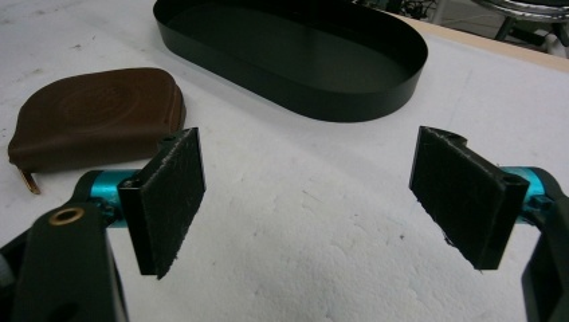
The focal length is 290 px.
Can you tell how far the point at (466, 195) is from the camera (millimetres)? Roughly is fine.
82 millimeters
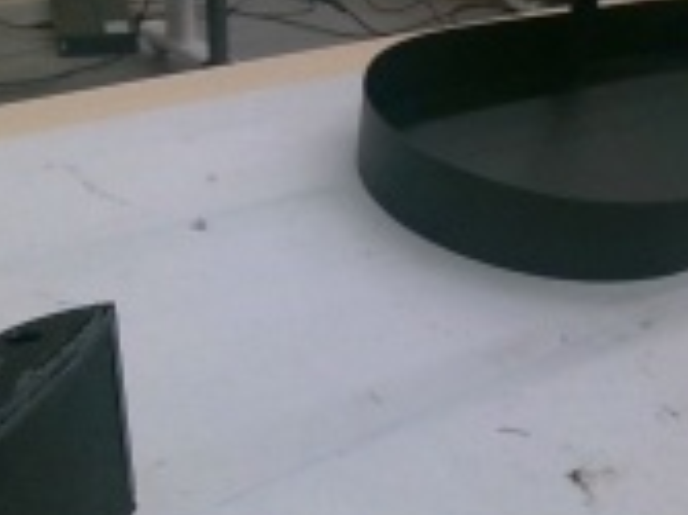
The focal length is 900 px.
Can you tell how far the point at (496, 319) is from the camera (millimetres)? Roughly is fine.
274 millimeters
